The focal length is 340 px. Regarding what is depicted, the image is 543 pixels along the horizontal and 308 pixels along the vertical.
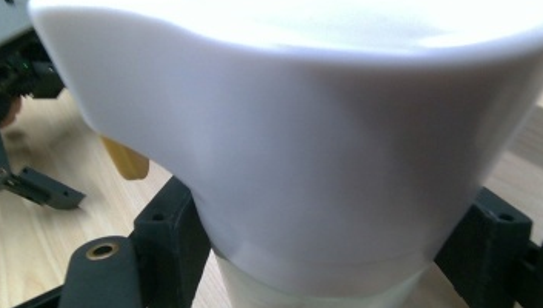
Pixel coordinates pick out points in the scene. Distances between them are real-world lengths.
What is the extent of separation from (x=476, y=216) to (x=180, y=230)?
0.07 m

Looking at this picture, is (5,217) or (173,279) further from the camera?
(5,217)

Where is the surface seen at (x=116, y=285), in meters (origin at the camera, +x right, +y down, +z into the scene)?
(-0.026, 0.022, 0.057)

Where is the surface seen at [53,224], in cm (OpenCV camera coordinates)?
(-14.0, 4.5, 21.8)

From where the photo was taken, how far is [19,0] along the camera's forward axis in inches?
7.90

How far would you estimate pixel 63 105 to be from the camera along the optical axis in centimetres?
31.3

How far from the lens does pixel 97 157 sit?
0.856 feet

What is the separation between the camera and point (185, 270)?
0.07 meters

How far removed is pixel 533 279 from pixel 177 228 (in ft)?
0.24

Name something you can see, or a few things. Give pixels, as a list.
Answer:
- white lid (322, 108)

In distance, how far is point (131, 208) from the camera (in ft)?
0.74

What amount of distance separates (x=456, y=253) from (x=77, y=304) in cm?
8.0

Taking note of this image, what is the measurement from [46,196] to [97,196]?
1.14 inches

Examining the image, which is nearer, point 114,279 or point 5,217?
point 114,279

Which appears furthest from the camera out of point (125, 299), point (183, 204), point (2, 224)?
point (2, 224)

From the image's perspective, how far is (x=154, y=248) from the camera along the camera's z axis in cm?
7.1

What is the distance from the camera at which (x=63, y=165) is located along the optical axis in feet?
0.84

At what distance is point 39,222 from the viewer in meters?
0.22
